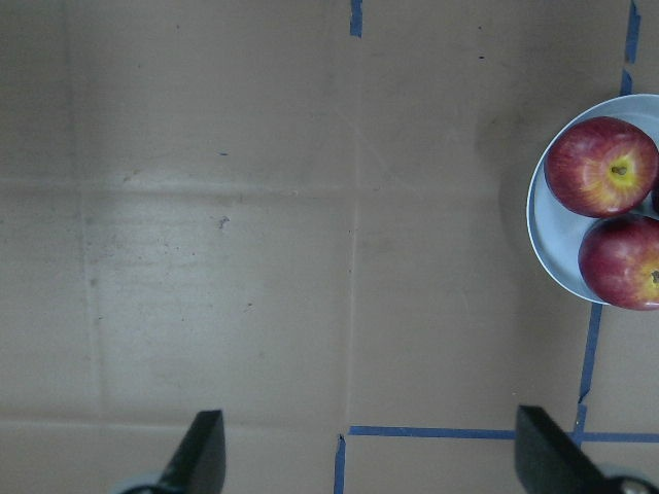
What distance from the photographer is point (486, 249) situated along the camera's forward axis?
444 millimetres

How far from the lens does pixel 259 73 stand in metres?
0.418

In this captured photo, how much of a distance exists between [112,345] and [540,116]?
452 mm

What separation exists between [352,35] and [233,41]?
103mm

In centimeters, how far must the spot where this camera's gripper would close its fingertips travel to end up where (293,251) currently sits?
29.6

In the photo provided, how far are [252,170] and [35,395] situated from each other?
1.039ft

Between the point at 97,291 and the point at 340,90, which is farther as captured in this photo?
the point at 97,291

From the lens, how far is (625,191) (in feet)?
1.183

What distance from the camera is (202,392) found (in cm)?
47.5

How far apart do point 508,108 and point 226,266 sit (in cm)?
29.2

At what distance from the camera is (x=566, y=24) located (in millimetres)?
406

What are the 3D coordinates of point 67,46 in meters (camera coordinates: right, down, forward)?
(-0.230, -0.177, 0.416)

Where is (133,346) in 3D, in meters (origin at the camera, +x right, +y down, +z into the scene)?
(-0.193, 0.095, 0.466)

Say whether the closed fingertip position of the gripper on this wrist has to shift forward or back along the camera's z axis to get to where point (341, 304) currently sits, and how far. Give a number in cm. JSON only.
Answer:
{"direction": "forward", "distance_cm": 29.6}

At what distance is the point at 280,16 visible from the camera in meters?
0.409

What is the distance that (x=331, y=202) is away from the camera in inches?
17.24

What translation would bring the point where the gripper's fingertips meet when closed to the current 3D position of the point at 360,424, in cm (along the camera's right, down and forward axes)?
(1.8, 11.9, 31.9)

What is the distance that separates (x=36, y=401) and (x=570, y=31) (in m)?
0.610

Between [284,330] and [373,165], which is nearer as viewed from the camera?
[373,165]

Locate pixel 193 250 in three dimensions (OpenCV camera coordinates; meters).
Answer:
(-0.129, 0.002, 0.448)

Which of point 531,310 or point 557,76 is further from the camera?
point 531,310

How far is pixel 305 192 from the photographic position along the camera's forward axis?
437mm

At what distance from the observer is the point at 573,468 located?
110 mm

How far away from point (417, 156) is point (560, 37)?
15.6 centimetres

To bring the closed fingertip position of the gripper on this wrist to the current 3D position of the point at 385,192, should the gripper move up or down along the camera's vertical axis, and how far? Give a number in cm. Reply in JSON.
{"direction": "up", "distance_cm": 10.9}
